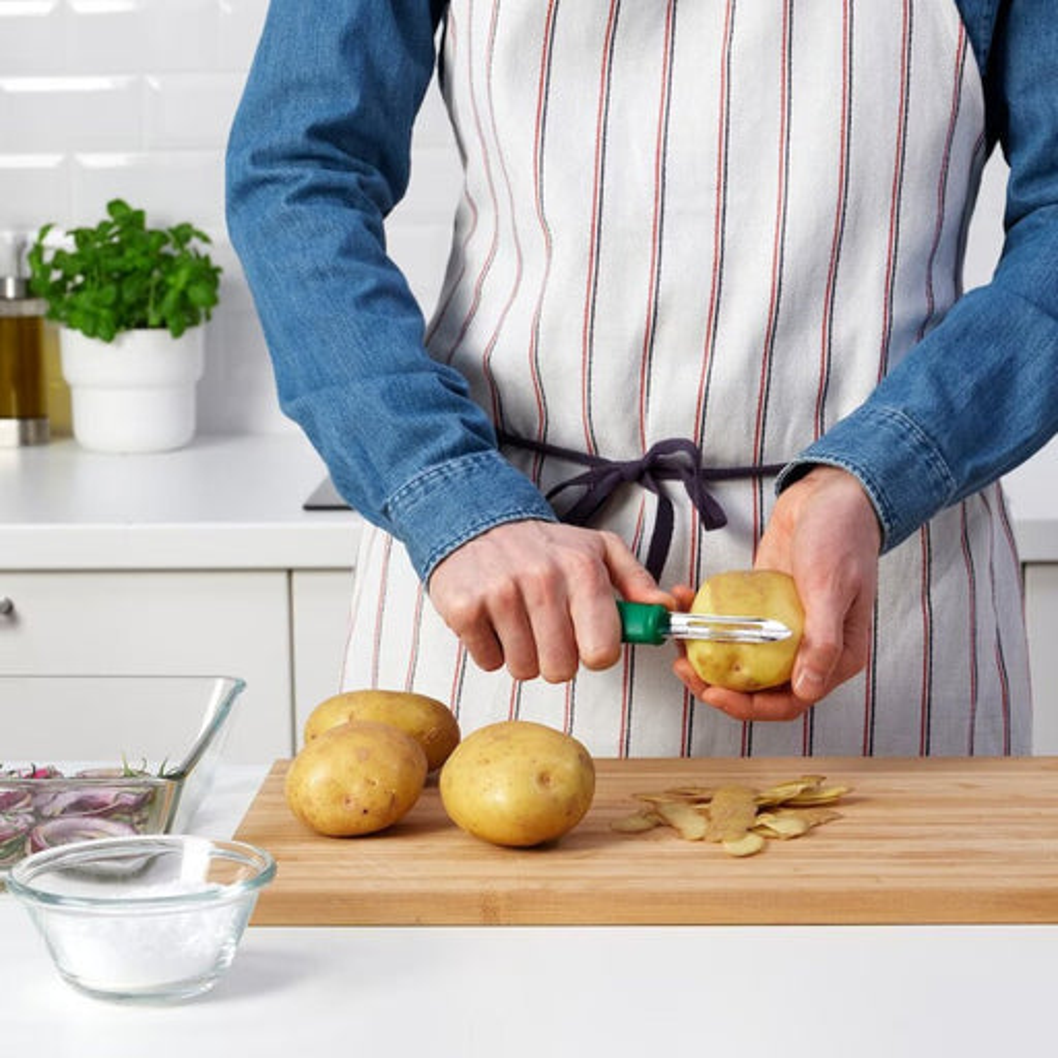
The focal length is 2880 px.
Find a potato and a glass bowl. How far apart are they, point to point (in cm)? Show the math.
Potato: pixel (517, 784), depth ~ 148.2 cm
Glass bowl: pixel (143, 912), depth ~ 129.9 cm
Offset across the image ~ 17.3 cm
Depth offset = 148.2 - 129.9 = 18.3 cm
Total distance = sqrt(offset across the image**2 + depth offset**2) = sqrt(17.3**2 + 18.3**2) = 25.2 cm
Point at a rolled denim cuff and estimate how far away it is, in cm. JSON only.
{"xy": [885, 468], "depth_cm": 166.1}
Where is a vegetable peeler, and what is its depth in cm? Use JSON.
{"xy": [693, 627], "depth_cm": 157.9}
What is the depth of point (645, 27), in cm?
179.1
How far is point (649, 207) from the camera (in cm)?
179.9
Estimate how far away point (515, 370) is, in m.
1.826
